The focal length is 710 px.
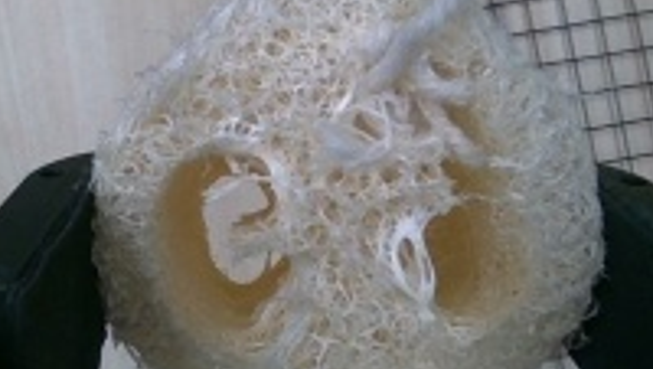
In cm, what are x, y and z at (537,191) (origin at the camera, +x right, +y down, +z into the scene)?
(2.2, 0.1, 7.7)

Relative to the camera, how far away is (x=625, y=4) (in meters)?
0.277

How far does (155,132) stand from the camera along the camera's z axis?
2.90 inches

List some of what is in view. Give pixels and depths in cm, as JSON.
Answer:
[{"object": "pale loofah sponge", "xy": [350, 204], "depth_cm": 7.2}]

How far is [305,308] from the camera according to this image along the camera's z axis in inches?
2.91

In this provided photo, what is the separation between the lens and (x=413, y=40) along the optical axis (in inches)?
2.86

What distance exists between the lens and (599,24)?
0.908ft

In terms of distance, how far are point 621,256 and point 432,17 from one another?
0.035 metres

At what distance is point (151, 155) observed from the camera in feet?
0.243

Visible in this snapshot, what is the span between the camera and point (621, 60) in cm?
27.6

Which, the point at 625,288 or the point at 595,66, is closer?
the point at 625,288

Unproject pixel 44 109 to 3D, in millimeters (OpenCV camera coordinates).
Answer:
(-112, -30, 270)

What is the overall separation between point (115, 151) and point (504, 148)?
0.137ft

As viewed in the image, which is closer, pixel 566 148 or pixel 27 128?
pixel 566 148

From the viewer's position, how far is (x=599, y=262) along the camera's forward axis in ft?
0.277

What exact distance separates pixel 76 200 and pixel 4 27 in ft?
0.733
